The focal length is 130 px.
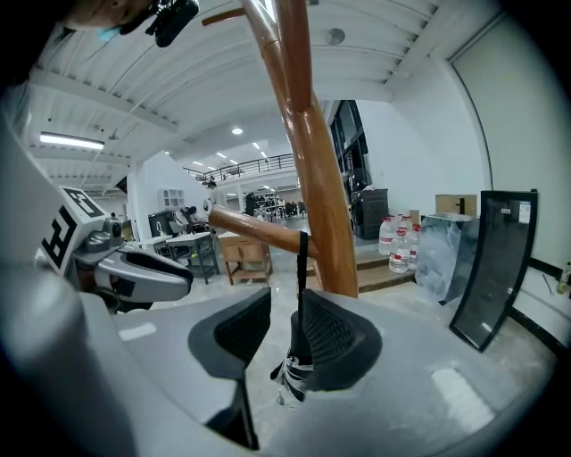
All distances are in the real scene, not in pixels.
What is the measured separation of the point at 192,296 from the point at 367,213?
113.70 inches

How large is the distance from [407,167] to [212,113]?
3.11 meters

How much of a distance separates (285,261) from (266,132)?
5503 mm

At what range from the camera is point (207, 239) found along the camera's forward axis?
202.6 cm

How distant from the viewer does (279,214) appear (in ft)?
19.43

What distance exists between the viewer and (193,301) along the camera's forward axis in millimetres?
1416

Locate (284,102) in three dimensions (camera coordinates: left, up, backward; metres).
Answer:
(0.002, 0.102, -0.089)

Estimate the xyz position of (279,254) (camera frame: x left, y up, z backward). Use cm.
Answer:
(11.5, -52.9, -239.4)

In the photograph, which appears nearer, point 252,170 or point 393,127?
point 393,127

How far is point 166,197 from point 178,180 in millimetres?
964

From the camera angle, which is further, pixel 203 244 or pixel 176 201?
pixel 176 201

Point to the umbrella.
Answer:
(293,361)

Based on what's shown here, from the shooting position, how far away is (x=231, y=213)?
10.5 centimetres

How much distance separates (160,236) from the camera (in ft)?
7.02

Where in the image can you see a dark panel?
(499, 268)

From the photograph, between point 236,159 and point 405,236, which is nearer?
point 405,236

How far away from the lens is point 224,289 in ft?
5.54

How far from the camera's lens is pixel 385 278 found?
4.174 ft

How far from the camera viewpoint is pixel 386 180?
2155 mm
